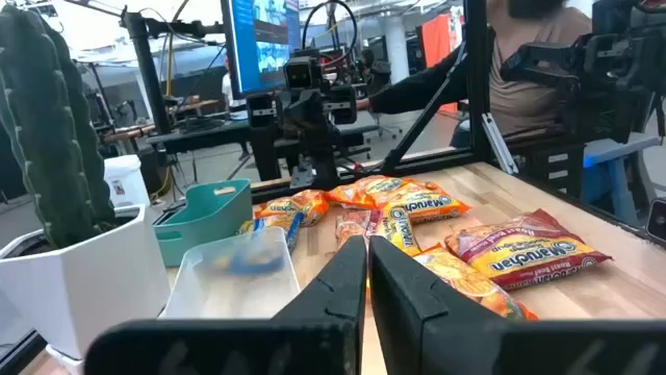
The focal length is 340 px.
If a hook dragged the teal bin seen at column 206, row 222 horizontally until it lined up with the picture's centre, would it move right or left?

Right.

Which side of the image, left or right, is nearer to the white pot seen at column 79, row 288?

Left.

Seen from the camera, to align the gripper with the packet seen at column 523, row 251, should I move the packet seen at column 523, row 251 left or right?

Left.

